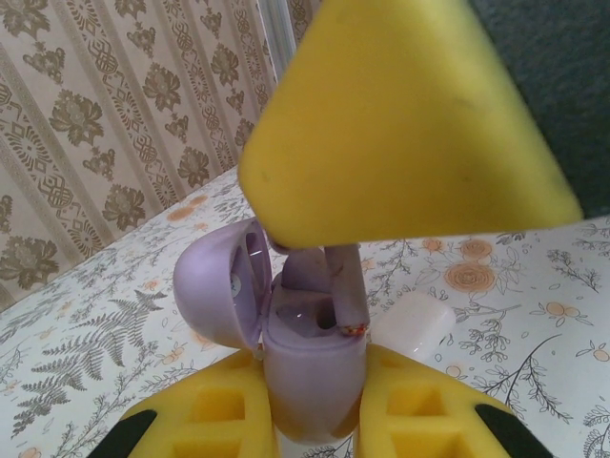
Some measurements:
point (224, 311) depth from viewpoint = 2.5 inches
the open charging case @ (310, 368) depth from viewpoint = 2.5 inches
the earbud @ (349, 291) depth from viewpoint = 2.7 inches
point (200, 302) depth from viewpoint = 2.6 inches
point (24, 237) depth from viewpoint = 18.2 inches
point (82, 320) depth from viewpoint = 14.8 inches
